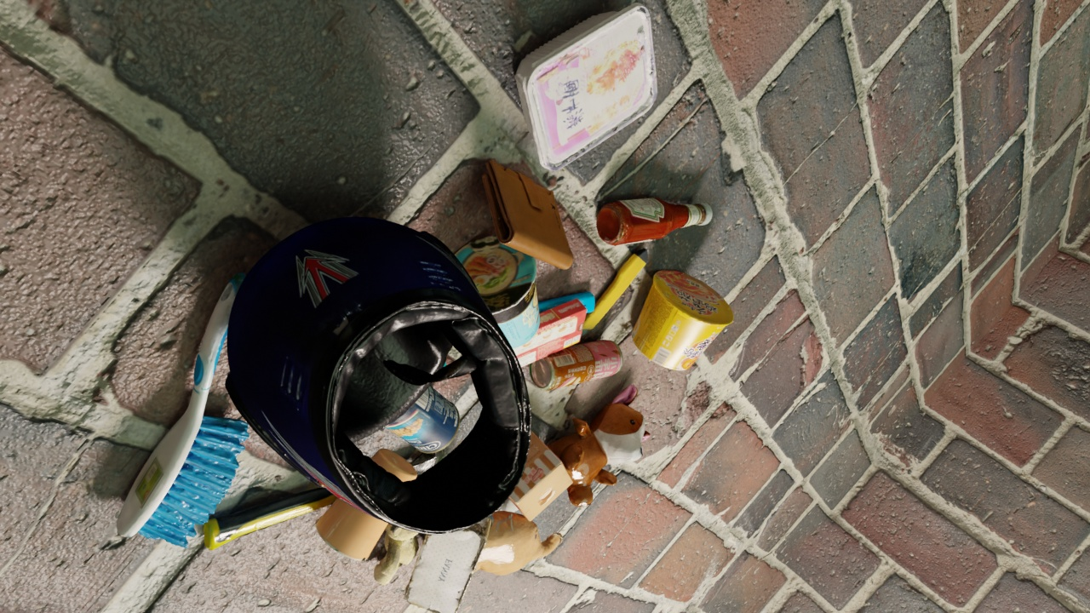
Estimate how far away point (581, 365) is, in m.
1.138
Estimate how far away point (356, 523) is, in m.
0.936
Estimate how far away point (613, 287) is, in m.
1.154
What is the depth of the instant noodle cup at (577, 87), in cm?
87.1
